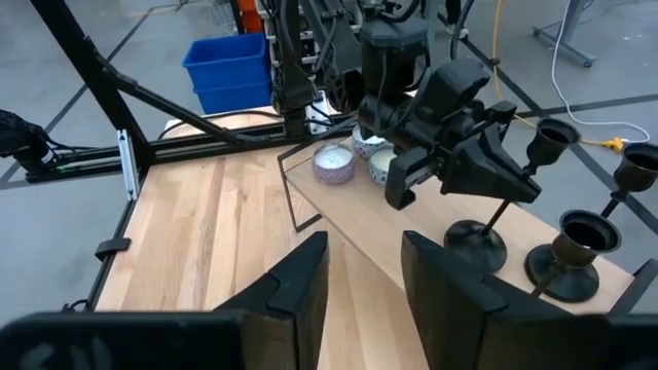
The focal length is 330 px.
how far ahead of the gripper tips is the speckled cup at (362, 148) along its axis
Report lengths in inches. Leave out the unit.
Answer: 15.4
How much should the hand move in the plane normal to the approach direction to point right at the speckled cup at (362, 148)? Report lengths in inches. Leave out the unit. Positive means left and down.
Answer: -1.4, 2.6
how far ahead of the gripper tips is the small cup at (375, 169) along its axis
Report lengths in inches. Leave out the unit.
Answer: 13.4
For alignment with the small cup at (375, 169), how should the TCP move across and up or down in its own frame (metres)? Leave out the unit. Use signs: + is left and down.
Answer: -0.051, 0.082
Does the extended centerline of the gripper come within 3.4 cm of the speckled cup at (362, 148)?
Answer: no
